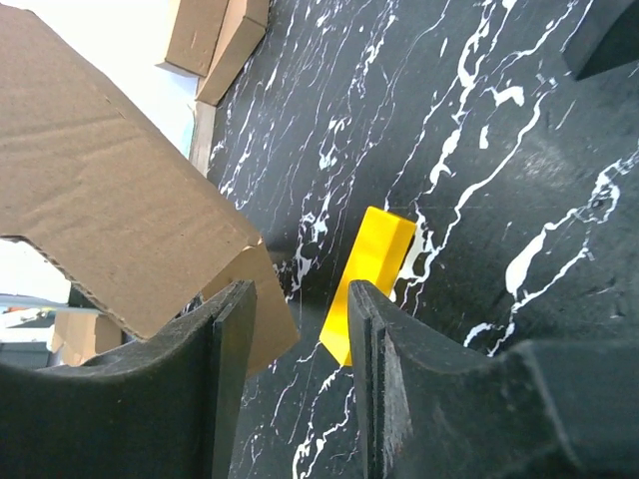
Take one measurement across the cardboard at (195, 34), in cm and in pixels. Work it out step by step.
Real span ≈ 6.8 cm
Endpoints: (167, 29), (216, 39)
Span in pixels = sqrt((216 - 167)^2 + (39 - 29)^2) = 50 px
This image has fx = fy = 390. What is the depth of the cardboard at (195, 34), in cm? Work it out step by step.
Distance = focal length * real span / span in pixels = 390 * 6.8 / 50 = 53.0 cm
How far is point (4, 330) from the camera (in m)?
1.420
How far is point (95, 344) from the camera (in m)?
0.874
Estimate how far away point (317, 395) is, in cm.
25.6
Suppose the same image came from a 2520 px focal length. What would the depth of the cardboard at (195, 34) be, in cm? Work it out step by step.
Distance = focal length * real span / span in pixels = 2520 * 6.8 / 50 = 342.7 cm
